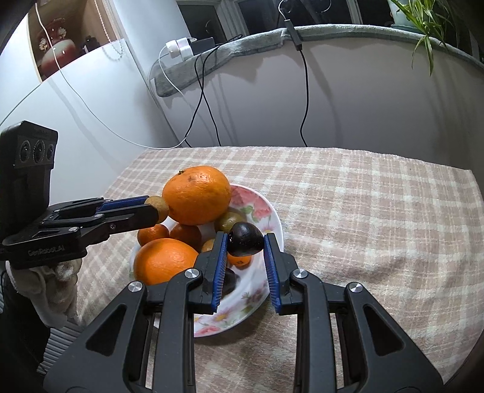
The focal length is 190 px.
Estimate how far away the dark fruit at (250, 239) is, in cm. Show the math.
Physical span: about 2.3 cm
Edges: (228, 239), (263, 239)
Apparent span = 263 - 228 = 35 px
Distance from the camera = focal length * physical span / apparent span = 190 * 2.3 / 35 = 12.5 cm
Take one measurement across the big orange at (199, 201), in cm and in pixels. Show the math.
Physical span: about 5.7 cm
Edges: (188, 168), (206, 223)
Apparent span = sqrt((206 - 188)^2 + (223 - 168)^2) = 58 px
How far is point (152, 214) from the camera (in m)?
0.14
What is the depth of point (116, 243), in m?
0.26
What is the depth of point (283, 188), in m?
0.24
